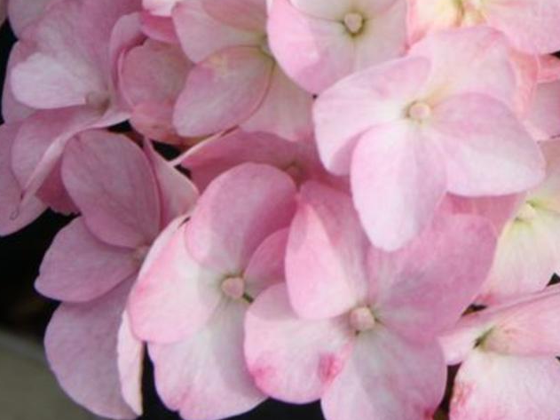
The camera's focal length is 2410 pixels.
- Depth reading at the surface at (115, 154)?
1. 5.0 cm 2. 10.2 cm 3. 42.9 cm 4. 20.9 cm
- 3. 42.9 cm
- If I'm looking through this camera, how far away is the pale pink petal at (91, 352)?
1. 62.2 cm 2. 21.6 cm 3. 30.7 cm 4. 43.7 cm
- 4. 43.7 cm
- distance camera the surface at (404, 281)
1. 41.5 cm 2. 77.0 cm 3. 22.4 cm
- 1. 41.5 cm
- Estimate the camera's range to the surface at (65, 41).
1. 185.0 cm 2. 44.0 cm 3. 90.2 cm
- 2. 44.0 cm
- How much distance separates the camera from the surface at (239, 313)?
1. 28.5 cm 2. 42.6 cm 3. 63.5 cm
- 2. 42.6 cm
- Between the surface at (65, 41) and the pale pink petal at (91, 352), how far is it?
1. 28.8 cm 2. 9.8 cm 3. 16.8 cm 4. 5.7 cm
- 4. 5.7 cm
